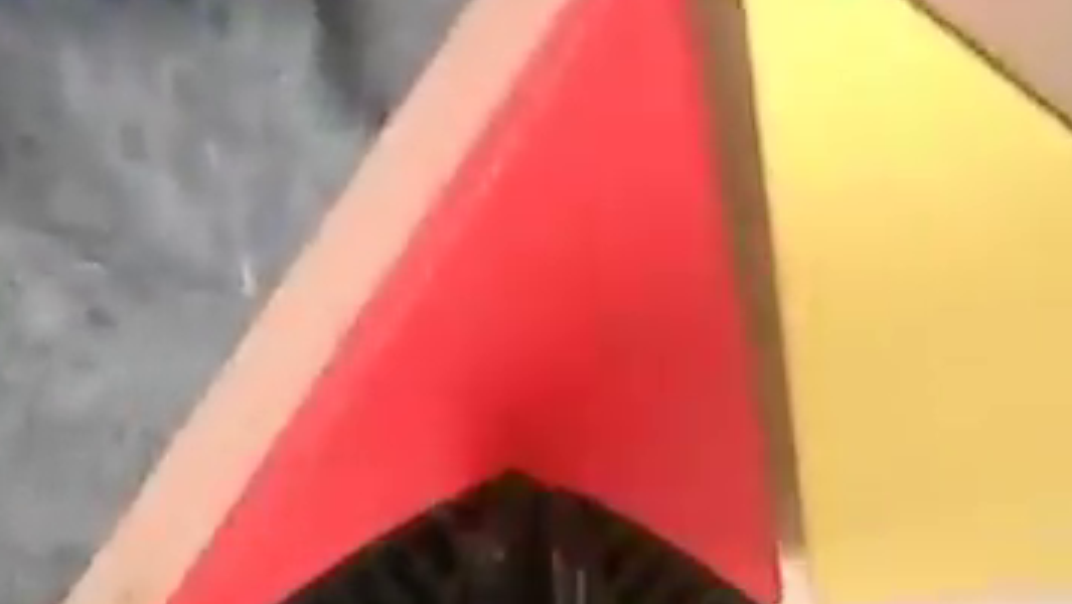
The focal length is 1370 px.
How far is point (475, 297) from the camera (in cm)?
11.4
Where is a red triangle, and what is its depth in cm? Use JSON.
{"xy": [557, 336], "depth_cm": 11.5}
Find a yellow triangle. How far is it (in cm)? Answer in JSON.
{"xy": [1046, 388], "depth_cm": 12.3}
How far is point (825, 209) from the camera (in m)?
0.116
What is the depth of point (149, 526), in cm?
12.9
